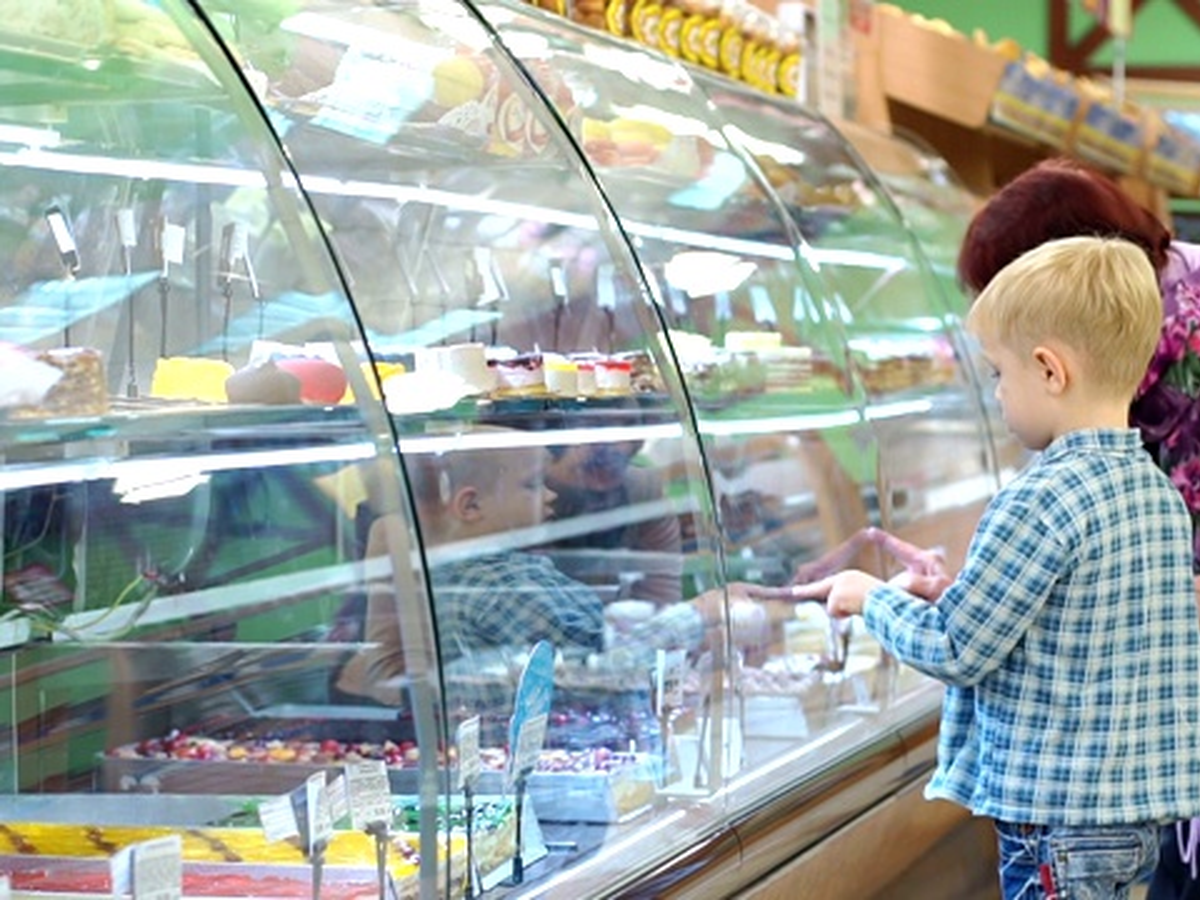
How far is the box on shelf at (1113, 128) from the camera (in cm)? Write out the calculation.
Edge pixels: (1106, 87), (1106, 168)
Real span ≈ 25.1 cm
Apparent span = 168 - 87 = 81 px
Focal length ≈ 2160 px
Depth = focal length · real span / apparent span = 2160 · 25.1 / 81 = 669.3 cm
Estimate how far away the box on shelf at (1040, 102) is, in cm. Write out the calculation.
Edge pixels: (997, 86), (1076, 117)
Real span ≈ 22.6 cm
Apparent span = √((1076 - 997)² + (117 - 86)²) = 85 px
Depth = focal length · real span / apparent span = 2160 · 22.6 / 85 = 574.3 cm
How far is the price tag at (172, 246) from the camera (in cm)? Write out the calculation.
Edge pixels: (175, 224), (170, 274)
Real span ≈ 5.3 cm
Apparent span = √((175 - 170)² + (274 - 224)²) = 50 px
Depth = focal length · real span / apparent span = 2160 · 5.3 / 50 = 229.0 cm
